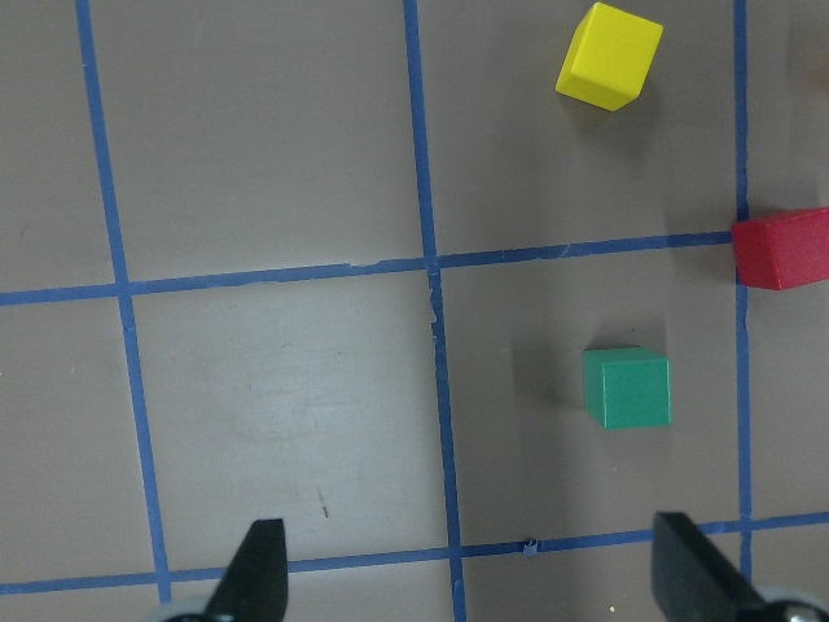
After a 180-degree roll of the camera about its lens axis, is the red block at (781, 249) pictured to the right or left of the green cube at (626, 379)? left
To push the red block at (781, 249) toward the green cube at (626, 379), which side of the red block at (781, 249) does my hand go on, right or left, from the camera's view? right
